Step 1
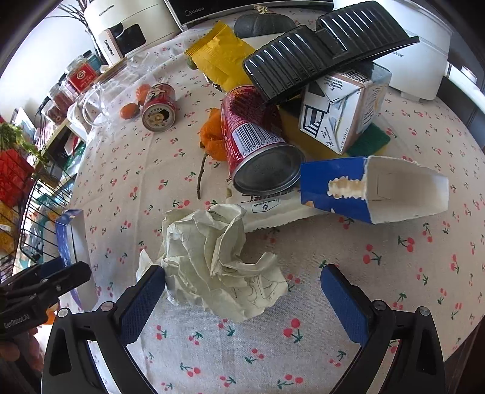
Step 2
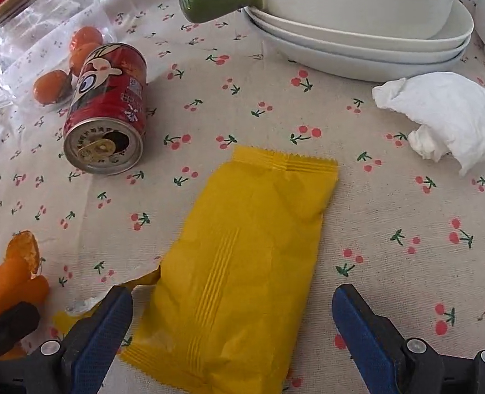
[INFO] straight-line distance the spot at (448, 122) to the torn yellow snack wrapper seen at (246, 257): 4.5 inches
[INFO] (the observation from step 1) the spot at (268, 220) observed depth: 4.9 inches
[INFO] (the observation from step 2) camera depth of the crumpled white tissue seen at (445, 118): 4.2 inches
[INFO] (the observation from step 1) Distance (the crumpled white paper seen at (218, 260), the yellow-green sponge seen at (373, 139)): 5.4 inches
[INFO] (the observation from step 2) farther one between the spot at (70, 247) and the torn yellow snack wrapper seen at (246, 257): the spot at (70, 247)
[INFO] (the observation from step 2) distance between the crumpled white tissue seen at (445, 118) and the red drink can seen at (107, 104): 6.8 inches
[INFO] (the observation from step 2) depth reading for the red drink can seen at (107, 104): 5.4 inches
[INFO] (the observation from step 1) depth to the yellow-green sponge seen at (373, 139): 4.2 inches
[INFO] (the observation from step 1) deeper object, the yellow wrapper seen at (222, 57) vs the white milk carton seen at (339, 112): the yellow wrapper
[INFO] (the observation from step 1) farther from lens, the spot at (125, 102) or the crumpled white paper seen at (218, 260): the spot at (125, 102)
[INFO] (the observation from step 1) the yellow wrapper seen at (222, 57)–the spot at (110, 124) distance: 14.0 inches
